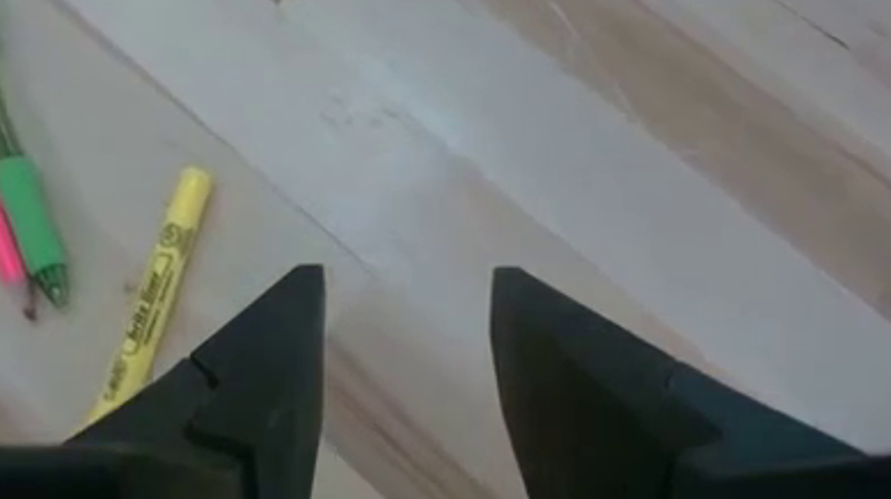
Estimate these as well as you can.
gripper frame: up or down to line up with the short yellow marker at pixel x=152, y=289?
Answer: Down
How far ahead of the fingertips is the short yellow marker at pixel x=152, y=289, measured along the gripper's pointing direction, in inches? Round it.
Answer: 3 inches
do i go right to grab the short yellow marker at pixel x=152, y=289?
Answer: No
